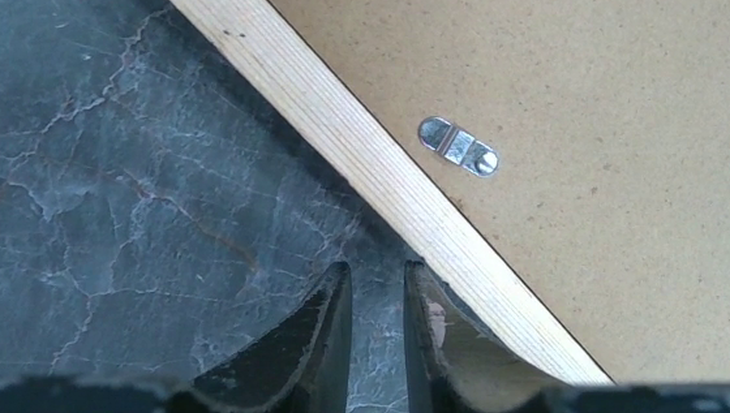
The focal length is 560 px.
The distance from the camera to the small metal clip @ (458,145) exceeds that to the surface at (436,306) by 5.0 cm.
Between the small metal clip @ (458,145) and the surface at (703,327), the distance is 10.0 cm.
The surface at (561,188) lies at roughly 16.3 cm from the camera.
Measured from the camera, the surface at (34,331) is 15.0 cm away.
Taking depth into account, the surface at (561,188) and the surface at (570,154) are 1.0 cm apart.
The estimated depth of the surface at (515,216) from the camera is 16.4 cm.
